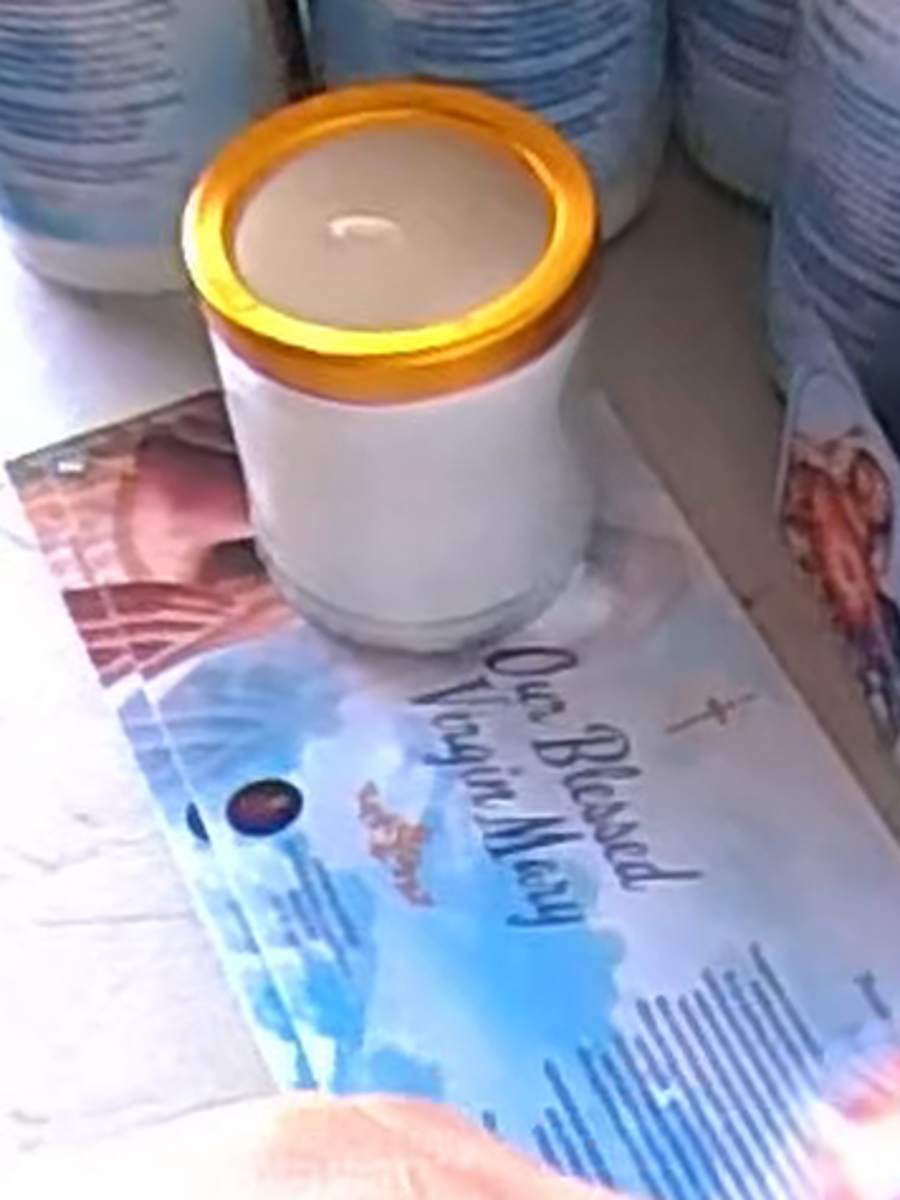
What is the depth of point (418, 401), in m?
0.293
